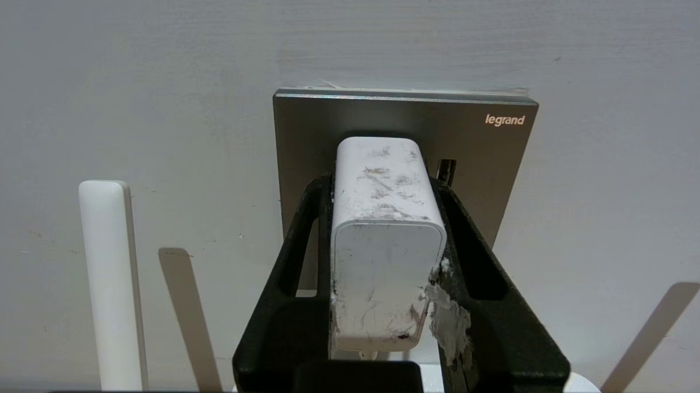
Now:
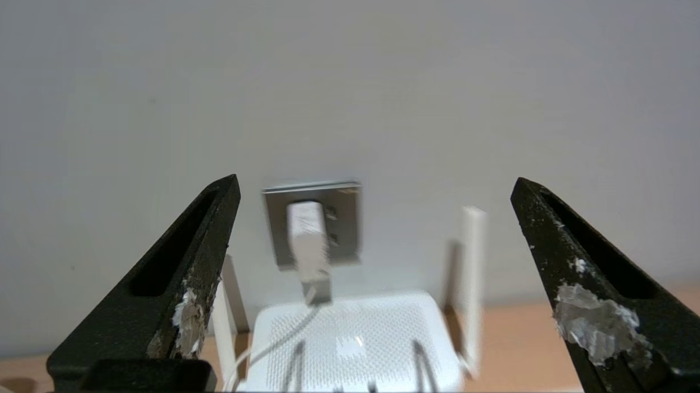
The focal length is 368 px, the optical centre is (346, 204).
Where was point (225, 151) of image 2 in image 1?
out of view
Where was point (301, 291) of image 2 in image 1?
hidden
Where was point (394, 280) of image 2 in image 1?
hidden
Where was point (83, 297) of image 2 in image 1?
out of view
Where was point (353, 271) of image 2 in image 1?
hidden
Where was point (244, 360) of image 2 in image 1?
out of view
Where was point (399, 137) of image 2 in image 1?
out of view
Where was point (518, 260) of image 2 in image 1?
out of view
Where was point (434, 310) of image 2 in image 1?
out of view
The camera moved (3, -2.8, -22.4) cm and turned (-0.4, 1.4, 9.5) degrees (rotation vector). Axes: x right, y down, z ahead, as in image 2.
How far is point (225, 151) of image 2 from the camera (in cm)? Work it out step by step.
Match in image 1: out of view, so can't triangulate
Depth ≈ 33.7 cm
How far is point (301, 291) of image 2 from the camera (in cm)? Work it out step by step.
Match in image 1: hidden, so can't triangulate
Depth ≈ 43.4 cm
